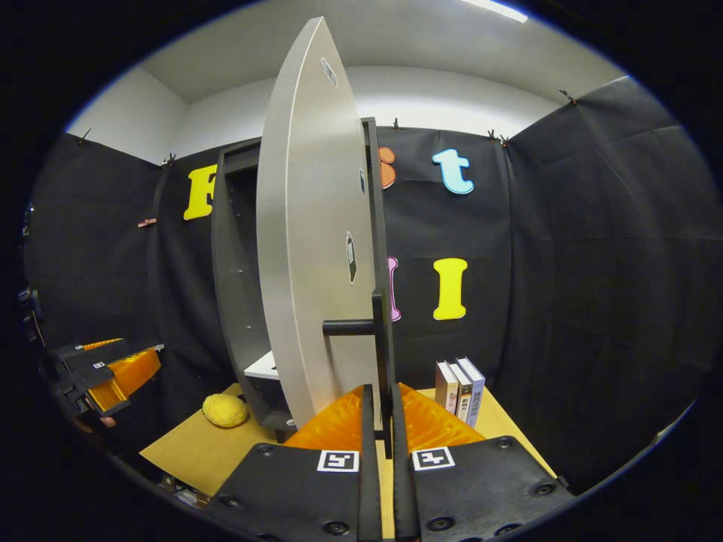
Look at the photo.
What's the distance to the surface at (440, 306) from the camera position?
99.0 centimetres
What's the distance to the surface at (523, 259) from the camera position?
88.8 centimetres
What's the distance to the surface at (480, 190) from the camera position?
95.9 centimetres
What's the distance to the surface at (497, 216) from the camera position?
96.1 centimetres
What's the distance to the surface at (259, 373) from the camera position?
46.9 centimetres
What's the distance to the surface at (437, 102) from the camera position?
97.9 centimetres
